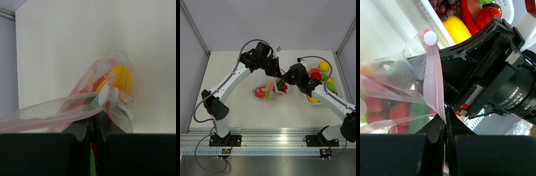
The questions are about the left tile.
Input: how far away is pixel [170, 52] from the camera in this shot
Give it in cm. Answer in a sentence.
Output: It's 27.5 centimetres away.
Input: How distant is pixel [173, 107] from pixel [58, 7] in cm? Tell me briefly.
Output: Just about 47.6 centimetres.
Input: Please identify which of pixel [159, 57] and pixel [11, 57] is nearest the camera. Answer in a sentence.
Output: Pixel [159, 57] is closer.
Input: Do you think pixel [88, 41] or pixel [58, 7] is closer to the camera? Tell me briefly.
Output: Going with pixel [88, 41].
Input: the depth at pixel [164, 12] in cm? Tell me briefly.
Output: About 28.2 centimetres from the camera.
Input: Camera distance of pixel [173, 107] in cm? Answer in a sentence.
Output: It's about 27.3 centimetres away.
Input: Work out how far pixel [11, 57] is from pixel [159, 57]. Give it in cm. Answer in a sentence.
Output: I get 70.1 centimetres.
